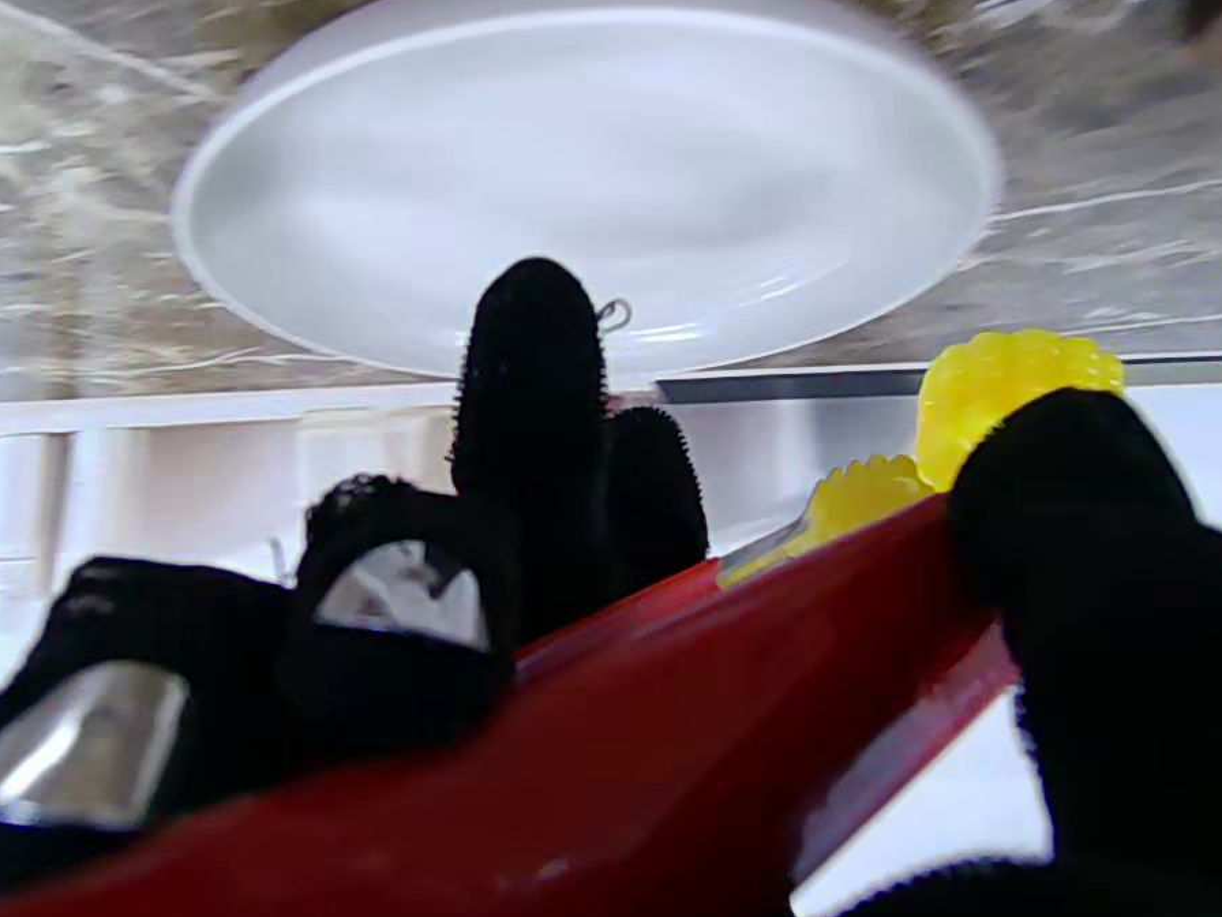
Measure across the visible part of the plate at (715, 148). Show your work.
Physical size ≈ 20.8 cm
Opposite edges: (177, 187), (997, 187)
Size in pixels = 997 - 177 = 820 px
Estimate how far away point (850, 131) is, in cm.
21.5
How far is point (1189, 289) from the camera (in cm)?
34.8
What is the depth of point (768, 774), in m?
0.07
